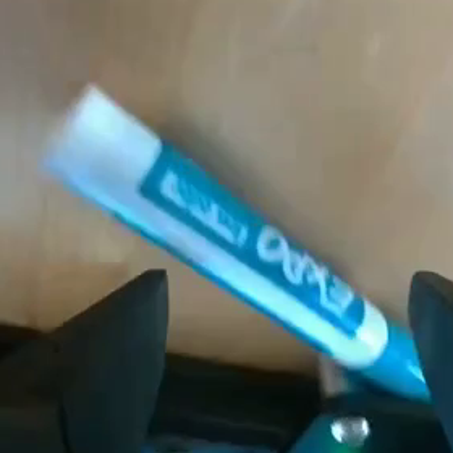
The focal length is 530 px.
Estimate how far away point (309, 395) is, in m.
0.16
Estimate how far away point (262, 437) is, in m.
0.15
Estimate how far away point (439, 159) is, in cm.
11.3
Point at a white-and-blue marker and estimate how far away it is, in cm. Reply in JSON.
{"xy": [219, 249], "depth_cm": 10.9}
